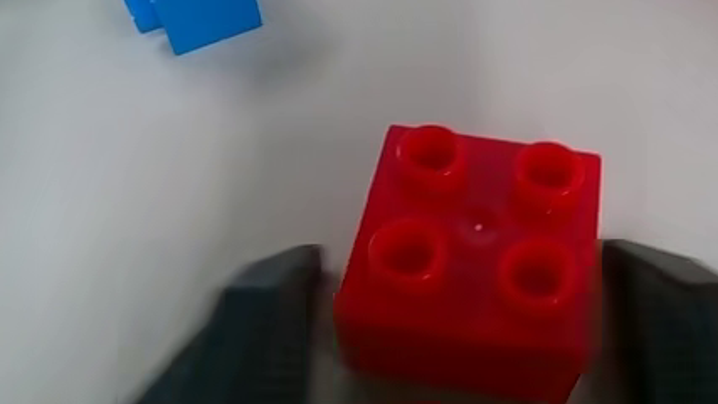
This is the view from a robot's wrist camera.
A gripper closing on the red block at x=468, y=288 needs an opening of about 31 millimetres.
